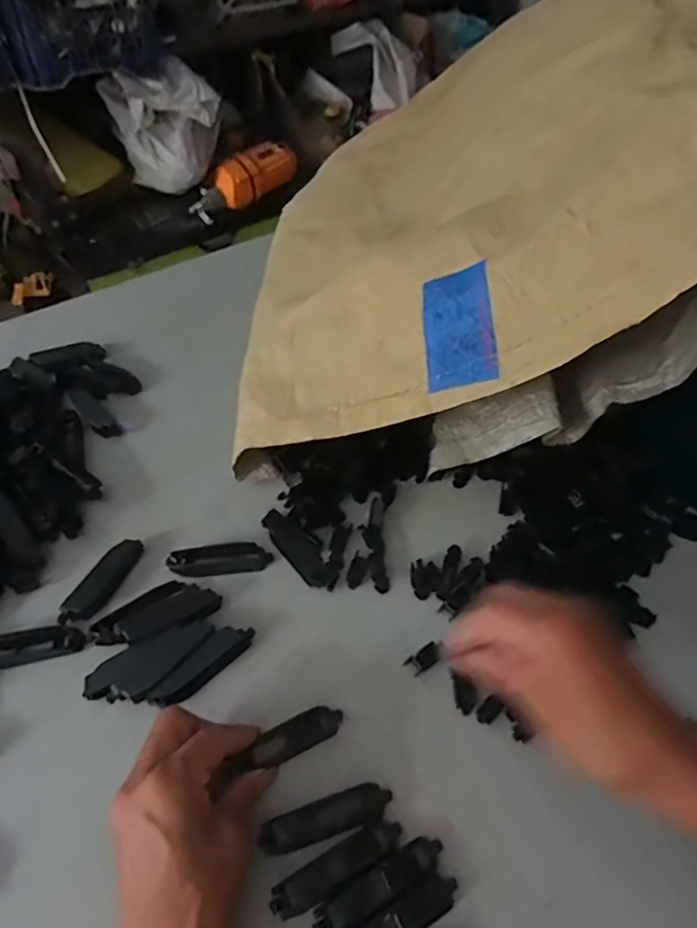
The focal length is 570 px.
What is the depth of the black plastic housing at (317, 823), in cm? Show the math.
Edges: (258, 843), (391, 793)
Physical size across the line of sight: about 8.1 cm
Size in the image = sqrt((391 - 258)^2 + (843 - 793)^2) = 142 px
Depth = focal length * physical size / size in the image = 570 * 8.1 / 142 = 32.5 cm
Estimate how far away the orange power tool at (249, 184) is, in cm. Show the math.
Edges: (188, 212), (291, 151)
Physical size across the line of sight: about 34.3 cm
Size in the image = sqrt((291 - 188)^2 + (212 - 151)^2) = 120 px
Depth = focal length * physical size / size in the image = 570 * 34.3 / 120 = 162.9 cm
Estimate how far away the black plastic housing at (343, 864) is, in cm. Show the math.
Edges: (272, 912), (400, 826)
Physical size across the line of sight: about 8.4 cm
Size in the image = sqrt((400 - 272)^2 + (912 - 826)^2) = 154 px
Depth = focal length * physical size / size in the image = 570 * 8.4 / 154 = 31.1 cm
